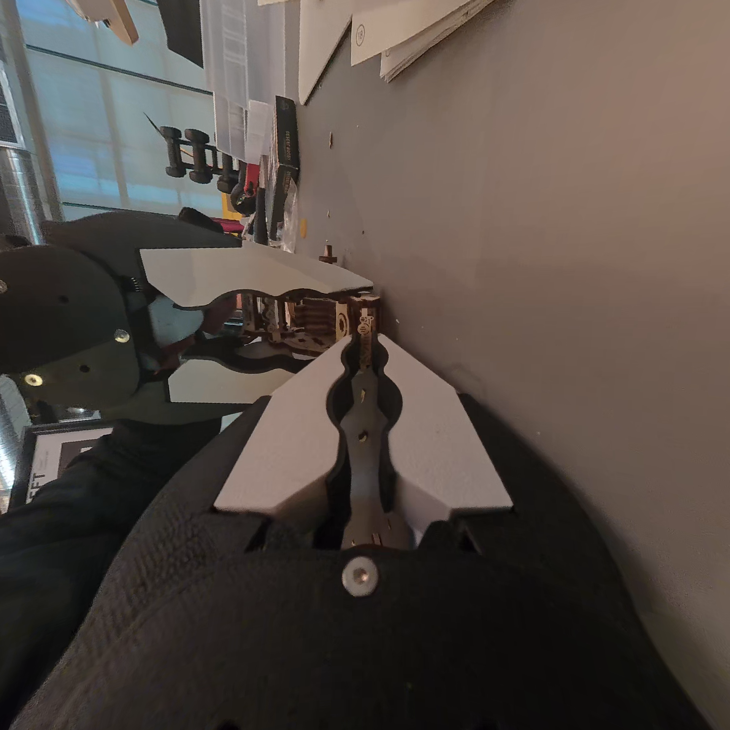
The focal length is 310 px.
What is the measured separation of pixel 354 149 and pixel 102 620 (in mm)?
235

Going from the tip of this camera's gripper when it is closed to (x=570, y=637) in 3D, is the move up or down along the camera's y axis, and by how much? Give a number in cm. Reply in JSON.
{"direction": "down", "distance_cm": 5.3}

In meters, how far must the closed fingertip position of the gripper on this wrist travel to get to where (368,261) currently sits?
0.05

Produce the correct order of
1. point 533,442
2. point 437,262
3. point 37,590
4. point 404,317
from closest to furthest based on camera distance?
1. point 533,442
2. point 437,262
3. point 404,317
4. point 37,590

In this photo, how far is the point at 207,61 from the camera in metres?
0.39

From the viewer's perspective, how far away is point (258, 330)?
0.20m

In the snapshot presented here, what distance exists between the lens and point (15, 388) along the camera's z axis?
9.493 feet

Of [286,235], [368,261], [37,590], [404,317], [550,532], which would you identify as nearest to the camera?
[550,532]

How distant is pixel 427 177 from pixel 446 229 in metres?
0.03

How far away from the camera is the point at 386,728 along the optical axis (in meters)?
0.04

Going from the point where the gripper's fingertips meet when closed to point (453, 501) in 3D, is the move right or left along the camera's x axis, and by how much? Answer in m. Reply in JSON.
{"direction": "right", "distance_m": 0.018}

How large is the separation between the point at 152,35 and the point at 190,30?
392.5 cm

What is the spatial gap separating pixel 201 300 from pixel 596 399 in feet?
0.48

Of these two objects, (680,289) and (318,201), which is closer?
(680,289)

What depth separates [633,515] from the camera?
61 mm

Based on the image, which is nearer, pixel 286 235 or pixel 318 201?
pixel 318 201

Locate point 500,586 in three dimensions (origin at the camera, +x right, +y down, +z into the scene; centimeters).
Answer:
(2.2, 3.5, 4.9)

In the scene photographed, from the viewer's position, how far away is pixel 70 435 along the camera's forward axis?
2.400 ft

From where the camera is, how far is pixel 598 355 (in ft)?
0.22

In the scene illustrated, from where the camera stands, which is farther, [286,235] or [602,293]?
[286,235]

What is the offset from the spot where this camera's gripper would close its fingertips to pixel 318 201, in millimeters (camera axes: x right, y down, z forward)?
(-44, -138, 133)

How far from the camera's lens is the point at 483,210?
95 mm

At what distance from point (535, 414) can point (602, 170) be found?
0.186 ft

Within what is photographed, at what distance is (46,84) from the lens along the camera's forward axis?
11.354 ft

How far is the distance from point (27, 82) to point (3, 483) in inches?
166.85

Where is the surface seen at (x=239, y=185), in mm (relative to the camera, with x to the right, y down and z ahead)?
(-354, -507, 865)

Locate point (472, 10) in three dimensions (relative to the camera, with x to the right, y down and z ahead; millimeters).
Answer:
(33, -108, 94)
